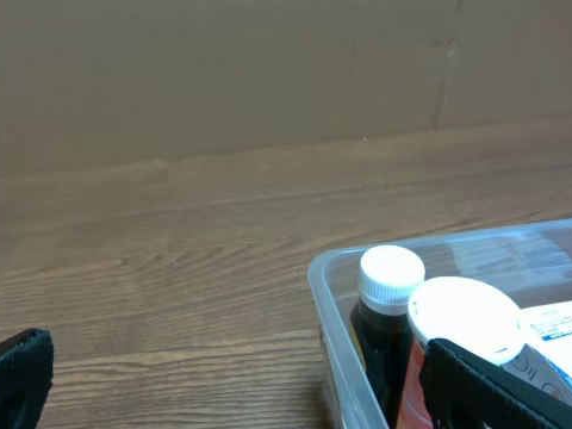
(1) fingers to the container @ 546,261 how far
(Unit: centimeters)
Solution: 22.9
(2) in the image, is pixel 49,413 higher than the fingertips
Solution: no
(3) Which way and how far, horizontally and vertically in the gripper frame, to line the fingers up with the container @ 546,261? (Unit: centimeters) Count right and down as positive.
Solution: [18.6, 5.3]
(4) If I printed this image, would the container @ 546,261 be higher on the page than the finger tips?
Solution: yes
